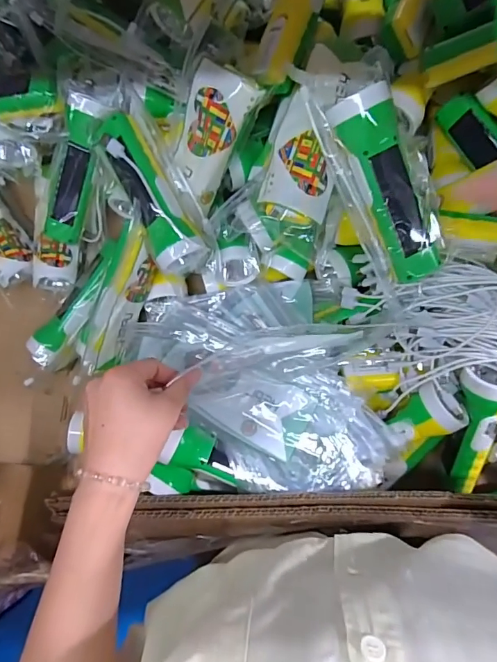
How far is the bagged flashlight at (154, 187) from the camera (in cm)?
45.3
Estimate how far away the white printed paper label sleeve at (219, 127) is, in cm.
44.2
